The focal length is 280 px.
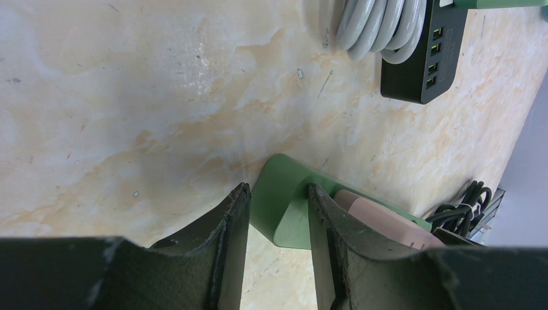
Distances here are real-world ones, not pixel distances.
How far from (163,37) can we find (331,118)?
0.113 m

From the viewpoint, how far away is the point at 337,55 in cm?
16.7

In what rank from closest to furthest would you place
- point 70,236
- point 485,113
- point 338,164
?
point 70,236, point 338,164, point 485,113

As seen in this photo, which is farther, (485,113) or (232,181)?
(485,113)

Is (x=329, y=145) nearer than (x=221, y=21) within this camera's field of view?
No

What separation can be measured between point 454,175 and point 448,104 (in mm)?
144

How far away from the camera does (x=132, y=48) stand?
0.101 meters

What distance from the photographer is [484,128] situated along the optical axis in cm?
40.5

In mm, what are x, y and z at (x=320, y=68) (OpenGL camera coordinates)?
(25, 50, -163)

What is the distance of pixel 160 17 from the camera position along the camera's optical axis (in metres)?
0.103

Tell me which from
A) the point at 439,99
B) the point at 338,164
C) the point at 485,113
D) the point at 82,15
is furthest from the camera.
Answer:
the point at 485,113

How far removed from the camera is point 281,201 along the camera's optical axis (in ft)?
0.484

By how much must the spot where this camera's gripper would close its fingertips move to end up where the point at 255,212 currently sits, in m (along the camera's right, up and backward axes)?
(-0.013, -0.013, -0.007)

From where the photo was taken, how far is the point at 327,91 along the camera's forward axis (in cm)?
17.3

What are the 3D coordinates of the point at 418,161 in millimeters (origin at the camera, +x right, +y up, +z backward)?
(149, -7, -296)

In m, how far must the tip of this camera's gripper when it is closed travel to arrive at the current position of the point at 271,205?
0.009

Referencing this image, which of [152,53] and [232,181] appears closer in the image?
[152,53]

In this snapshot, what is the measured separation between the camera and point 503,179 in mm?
669

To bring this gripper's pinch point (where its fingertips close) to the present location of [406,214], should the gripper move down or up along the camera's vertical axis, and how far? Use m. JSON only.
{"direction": "down", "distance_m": 0.033}

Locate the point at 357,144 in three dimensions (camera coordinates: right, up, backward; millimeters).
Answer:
(60, 8, -213)

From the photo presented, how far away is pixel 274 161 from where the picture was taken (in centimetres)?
16.0

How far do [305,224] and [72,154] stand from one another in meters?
0.113

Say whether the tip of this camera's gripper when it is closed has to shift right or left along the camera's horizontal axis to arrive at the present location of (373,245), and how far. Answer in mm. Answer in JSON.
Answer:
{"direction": "right", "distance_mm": 25}

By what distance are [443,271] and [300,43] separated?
0.446 feet

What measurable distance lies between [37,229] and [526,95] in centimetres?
67.4

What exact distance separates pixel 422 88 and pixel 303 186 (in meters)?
0.108

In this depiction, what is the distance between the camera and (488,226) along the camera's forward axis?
70.6 centimetres
